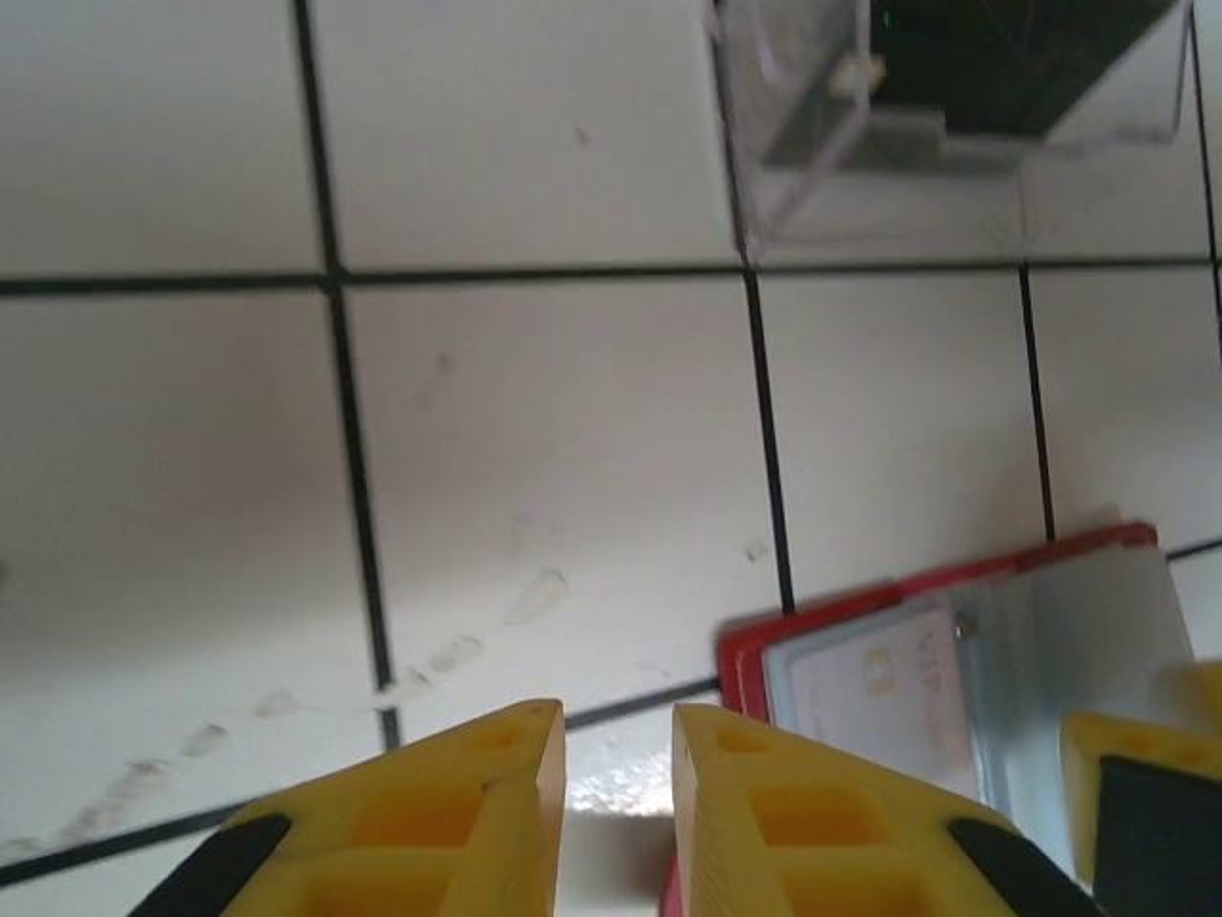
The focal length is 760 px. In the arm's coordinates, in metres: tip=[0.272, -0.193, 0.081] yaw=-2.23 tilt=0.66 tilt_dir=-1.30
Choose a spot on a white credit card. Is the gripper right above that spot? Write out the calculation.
White credit card: pixel (867, 686)
Spot straight below the gripper: (471, 640)
Error right in the picture: about 0.100 m
Error up in the picture: about -0.018 m
Picture right, in the arm's axes = (cos(yaw), sin(yaw)) = (cos(-2.23), sin(-2.23)) = (-0.612, -0.790)
Picture up, in the arm's axes = (-sin(yaw), cos(yaw)) = (0.790, -0.612)
Move = error right * picture right + error up * picture up = 0.100 * (-0.612, -0.790) + (-0.018) * (0.790, -0.612) = (-0.075, -0.068) m
Target = tip + move = (0.272, -0.193) + (-0.075, -0.068) = (0.197, -0.261) m
Length of the move = sqrt((-0.075)^2 + (-0.068)^2) = 0.101 m
Lined up (within 0.02 m)? 0.101 >= 0.02, so no
